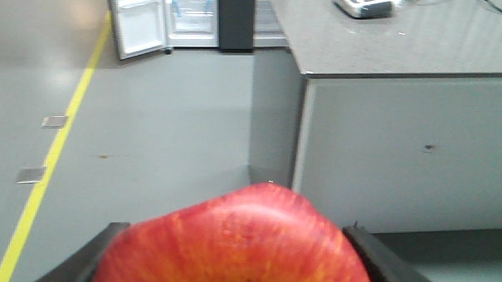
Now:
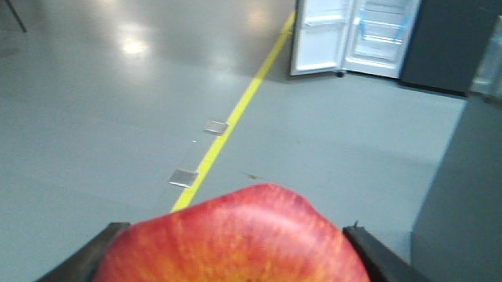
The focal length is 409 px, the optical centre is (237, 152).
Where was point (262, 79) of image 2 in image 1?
[94, 68]
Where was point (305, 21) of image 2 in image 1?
[120, 5]
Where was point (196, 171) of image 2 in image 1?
[43, 165]
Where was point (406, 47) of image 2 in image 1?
[217, 18]
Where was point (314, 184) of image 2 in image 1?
[162, 149]
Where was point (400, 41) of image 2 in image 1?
[211, 13]
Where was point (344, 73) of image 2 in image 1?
[171, 50]
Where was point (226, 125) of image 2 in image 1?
[65, 117]
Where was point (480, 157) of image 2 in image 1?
[263, 83]
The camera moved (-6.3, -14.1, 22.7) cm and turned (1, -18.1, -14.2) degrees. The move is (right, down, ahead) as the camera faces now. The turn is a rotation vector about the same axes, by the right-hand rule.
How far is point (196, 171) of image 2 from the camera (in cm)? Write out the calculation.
Match in image 1: (43, 165)
Lens distortion: small
With the camera's turn undone = (43, 165) rotated by (-1, 18.1, 14.2) degrees = (185, 142)
Disparity in y = 142 − 171 = -29 px
Pixels from centre = 142 − 152 = -10 px
Depth = (focal length × move down − pixels from centre × move ahead) ÷ disparity = (409 × (-14.1) − (-10) × 22.7) ÷ (-29) = (-5766.9 − (-227)) ÷ (-29) = -5539.9 ÷ (-29) = 191.0 cm
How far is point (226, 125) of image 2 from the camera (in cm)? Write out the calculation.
Match in image 1: (65, 117)
Lens distortion: small
With the camera's turn undone = (65, 117) rotated by (-1, 18.1, 14.2) degrees = (214, 104)
Disparity in y = 104 − 125 = -21 px
Pixels from centre = 104 − 152 = -48 px
Depth = (focal length × move down − pixels from centre × move ahead) ÷ disparity = (409 × (-14.1) − (-48) × 22.7) ÷ (-21) = (-5766.9 − (-1089.6)) ÷ (-21) = -4677.3 ÷ (-21) = 222.7 cm
